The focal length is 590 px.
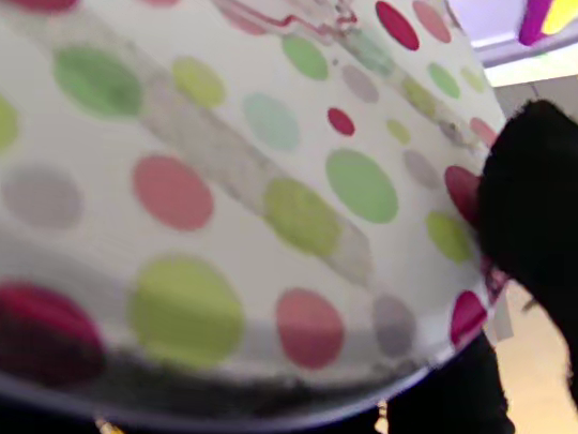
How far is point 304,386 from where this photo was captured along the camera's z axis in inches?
2.89

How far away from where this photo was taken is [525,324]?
0.545 m

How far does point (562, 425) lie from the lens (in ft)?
1.751

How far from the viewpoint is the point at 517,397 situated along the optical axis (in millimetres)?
536
